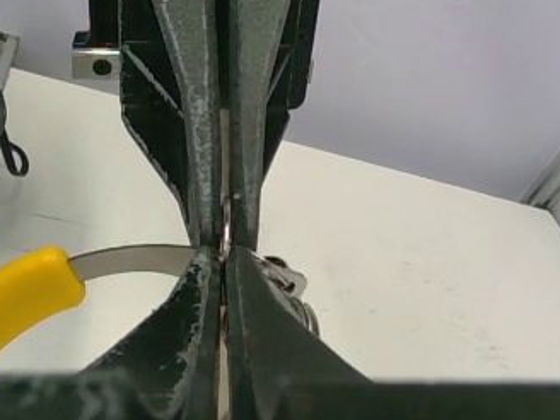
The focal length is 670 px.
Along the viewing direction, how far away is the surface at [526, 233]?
That's 839mm.
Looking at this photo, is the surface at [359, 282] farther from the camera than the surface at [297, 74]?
yes
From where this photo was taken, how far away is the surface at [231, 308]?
Approximately 108mm.
